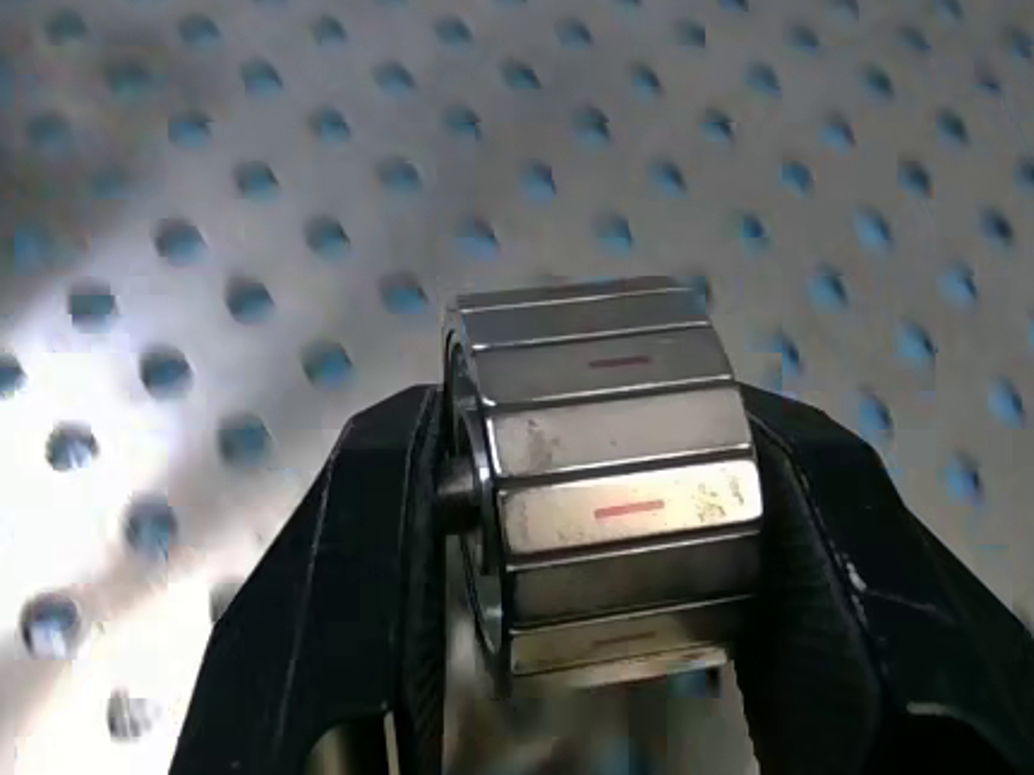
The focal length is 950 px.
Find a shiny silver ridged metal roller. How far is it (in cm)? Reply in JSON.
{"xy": [600, 500], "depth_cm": 7.6}
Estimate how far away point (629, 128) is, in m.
0.16
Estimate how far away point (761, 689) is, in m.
0.08
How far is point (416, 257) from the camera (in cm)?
14.1
